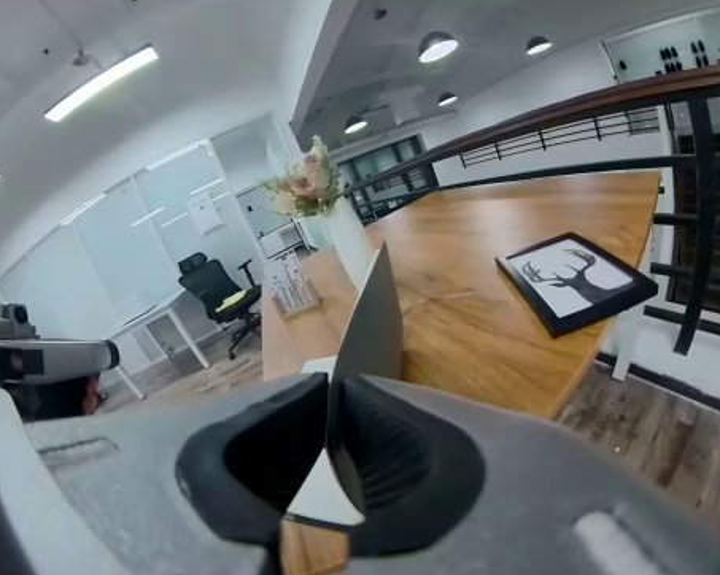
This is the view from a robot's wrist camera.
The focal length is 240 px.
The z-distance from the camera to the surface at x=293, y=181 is 0.4 m.
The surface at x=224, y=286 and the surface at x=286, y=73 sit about 2.6 m from each other.
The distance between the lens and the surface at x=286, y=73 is 2.0 m.
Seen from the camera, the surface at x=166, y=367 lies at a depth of 2.5 m.
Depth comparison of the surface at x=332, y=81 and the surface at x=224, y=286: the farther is the surface at x=332, y=81.
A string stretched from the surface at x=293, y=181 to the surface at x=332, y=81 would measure 4.9 m.
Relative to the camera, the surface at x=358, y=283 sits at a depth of 0.5 m.
